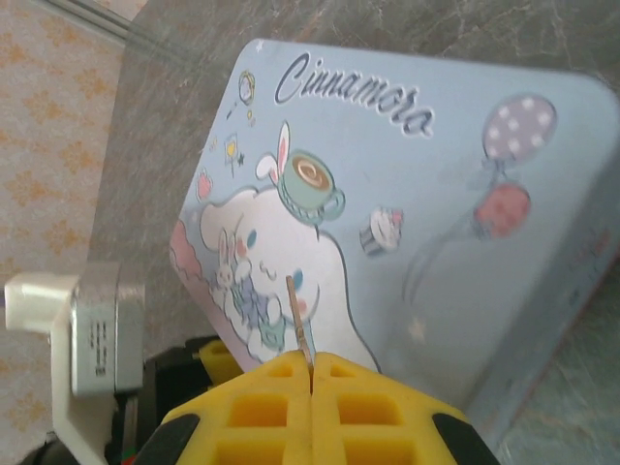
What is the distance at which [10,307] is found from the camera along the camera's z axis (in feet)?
0.491

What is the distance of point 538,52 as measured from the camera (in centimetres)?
16.2

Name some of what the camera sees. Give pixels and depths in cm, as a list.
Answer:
- key [299,330]: 12.6 cm

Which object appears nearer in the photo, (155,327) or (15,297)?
(15,297)

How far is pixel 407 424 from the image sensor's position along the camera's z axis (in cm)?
6.1

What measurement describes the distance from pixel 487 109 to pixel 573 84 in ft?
0.061

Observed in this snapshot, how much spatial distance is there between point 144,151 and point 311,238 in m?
0.445

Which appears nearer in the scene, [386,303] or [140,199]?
[386,303]

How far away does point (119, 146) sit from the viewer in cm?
58.9

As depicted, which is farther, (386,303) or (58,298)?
(58,298)

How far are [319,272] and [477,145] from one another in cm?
6.3

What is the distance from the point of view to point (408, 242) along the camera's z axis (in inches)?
4.25

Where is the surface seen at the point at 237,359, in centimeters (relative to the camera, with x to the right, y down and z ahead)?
(-3.1, 5.4, 15.5)

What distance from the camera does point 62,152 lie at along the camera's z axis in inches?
25.60

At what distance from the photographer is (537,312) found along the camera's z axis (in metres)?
0.093

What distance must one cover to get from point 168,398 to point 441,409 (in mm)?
151

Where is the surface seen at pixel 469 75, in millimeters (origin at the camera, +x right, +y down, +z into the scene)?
(43, -42, 103)

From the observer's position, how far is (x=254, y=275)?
15.5cm
